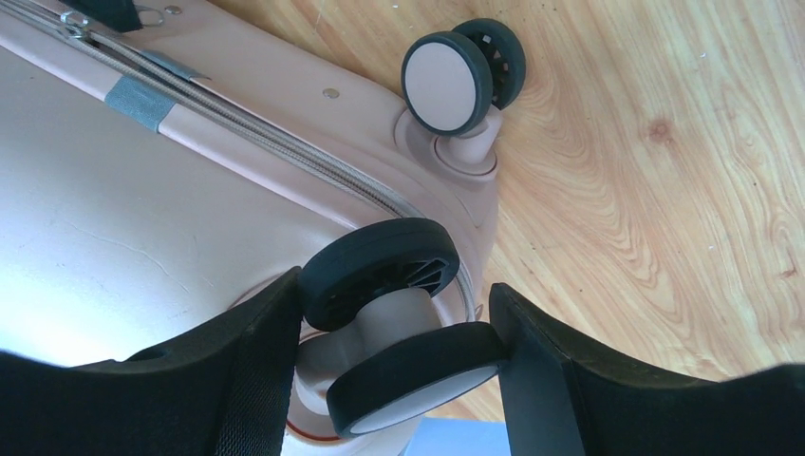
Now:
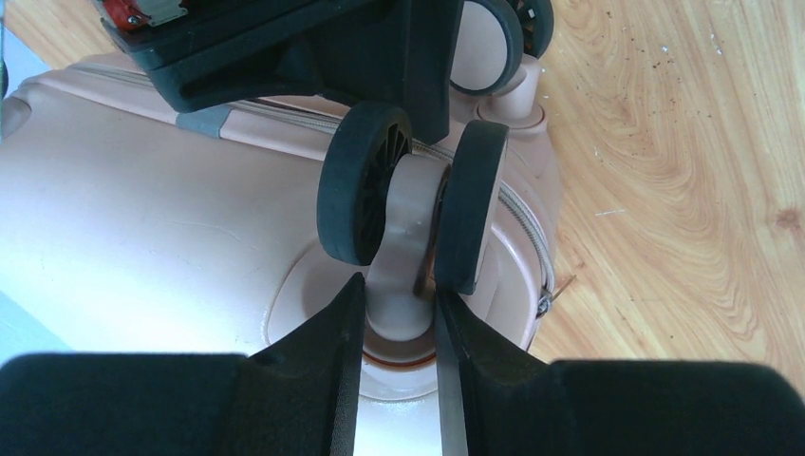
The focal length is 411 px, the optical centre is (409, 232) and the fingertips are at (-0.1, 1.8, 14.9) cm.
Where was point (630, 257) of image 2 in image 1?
[520, 196]
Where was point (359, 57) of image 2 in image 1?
out of view
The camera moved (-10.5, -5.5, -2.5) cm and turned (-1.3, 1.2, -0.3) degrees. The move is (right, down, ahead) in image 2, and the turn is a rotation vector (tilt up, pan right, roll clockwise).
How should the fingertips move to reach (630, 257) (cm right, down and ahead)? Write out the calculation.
Same point in image 1: (520, 196)
Lens distortion: small
Without the rotation = (520, 196) rotated by (1.3, -1.2, 0.3) degrees = (511, 187)
Disparity in x = 511 - 630 = -119 px
Pixels from centre = 511 - 409 = 102 px
Depth = (focal length * move right - pixels from centre * move ahead) / disparity = (411 * (-10.5) - 102 * (-2.5)) / (-119) = (-4315.5 - (-255)) / (-119) = -4060.5 / (-119) = 34.1 cm
Right of the camera ≈ 18.5 cm
Down from the camera ≈ 2.1 cm
From the fingertips = (right, down, depth) - fingertips = (18.5, 2.1, 34.1) - (-0.1, 1.8, 14.9) = (18.6, 0.3, 19.2) cm
Between the fingers? no
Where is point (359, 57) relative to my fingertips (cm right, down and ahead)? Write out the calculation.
Same point in image 1: out of view, so can't triangulate
Depth by eye ≈ 14.0 cm
Right of the camera = (x - centre x) * depth / focal length = (359 - 409) * 14.0 / 411 = -1.7 cm
Down from the camera = (y - centre y) * depth / focal length = (57 - 232) * 14.0 / 411 = -6.0 cm
From the fingertips = (right, down, depth) - fingertips = (-1.7, -6.0, 14.0) - (-0.1, 1.8, 14.9) = (-1.6, -7.8, -0.9) cm
Between the fingers? no
